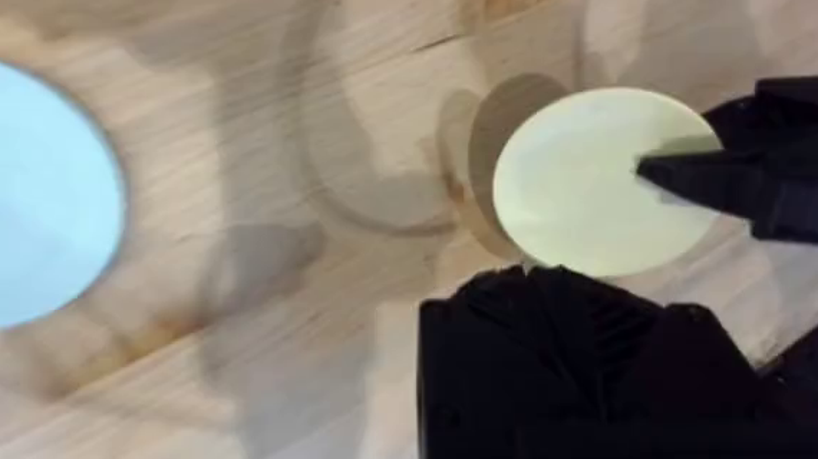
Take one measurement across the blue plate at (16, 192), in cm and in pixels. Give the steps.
Physical size ≈ 10.3 cm
Edges: (40, 79), (40, 317)
Size in pixels = 317 - 79 = 238 px
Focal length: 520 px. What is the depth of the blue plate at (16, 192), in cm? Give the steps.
Distance = focal length · physical size / size in pixels = 520 · 10.3 / 238 = 22.5 cm
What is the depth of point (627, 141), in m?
0.251
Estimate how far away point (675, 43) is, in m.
0.353
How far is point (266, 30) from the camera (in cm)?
24.6
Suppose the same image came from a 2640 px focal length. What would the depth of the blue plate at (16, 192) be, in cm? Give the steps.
Distance = focal length · physical size / size in pixels = 2640 · 10.3 / 238 = 114.3 cm
